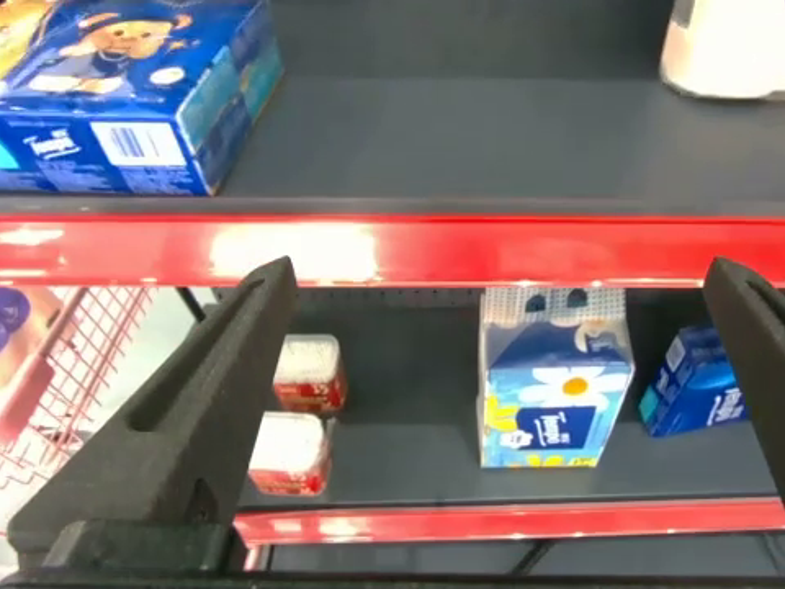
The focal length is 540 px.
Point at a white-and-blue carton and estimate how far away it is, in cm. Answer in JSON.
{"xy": [556, 385], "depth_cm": 49.9}
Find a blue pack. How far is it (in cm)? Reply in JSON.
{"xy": [695, 385], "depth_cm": 57.6}
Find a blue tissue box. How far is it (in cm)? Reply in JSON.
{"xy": [115, 74], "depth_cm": 26.9}
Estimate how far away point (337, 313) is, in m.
0.779
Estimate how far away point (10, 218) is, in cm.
27.9
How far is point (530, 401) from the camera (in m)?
0.515
